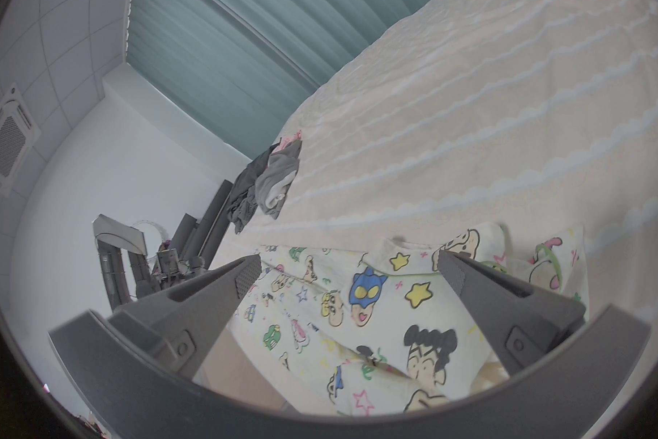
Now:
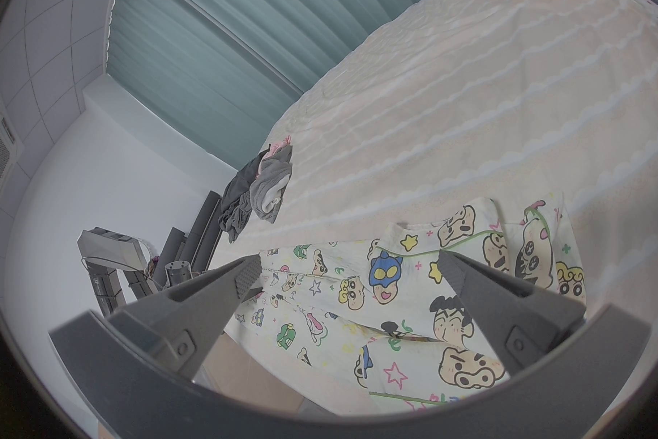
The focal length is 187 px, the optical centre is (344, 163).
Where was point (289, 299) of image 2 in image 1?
[278, 301]
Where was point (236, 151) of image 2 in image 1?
[253, 142]
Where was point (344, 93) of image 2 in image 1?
[357, 89]
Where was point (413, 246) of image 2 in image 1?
[402, 266]
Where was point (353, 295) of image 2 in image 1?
[333, 310]
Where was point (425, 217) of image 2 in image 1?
[423, 236]
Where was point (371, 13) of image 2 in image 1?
[390, 6]
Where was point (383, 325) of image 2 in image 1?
[358, 348]
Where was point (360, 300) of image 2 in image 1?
[339, 317]
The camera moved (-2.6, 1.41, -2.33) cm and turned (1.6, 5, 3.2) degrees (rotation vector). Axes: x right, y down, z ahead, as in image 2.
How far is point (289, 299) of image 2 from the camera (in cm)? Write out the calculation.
In image 1: (278, 301)
Lens distortion: too large to triangulate
Estimated depth: about 26.3 cm
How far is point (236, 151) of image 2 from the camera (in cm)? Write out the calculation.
In image 1: (253, 142)
Lens distortion: too large to triangulate
Estimated depth: about 222.0 cm
